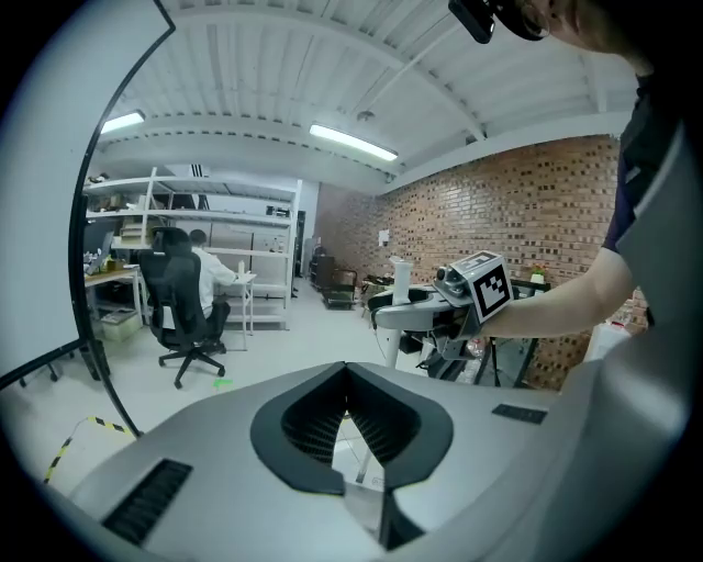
Looking through the camera, the surface at (417, 316) is about nineteen centimetres away.
From the viewpoint, the surface at (414, 156) is farther than the surface at (483, 172) by approximately ninety-one centimetres.
Depth comparison of the surface at (437, 220) and the surface at (444, 351): the farther is the surface at (437, 220).
In the comparison between the surface at (400, 149) and the surface at (260, 254), the closer to the camera is the surface at (260, 254).
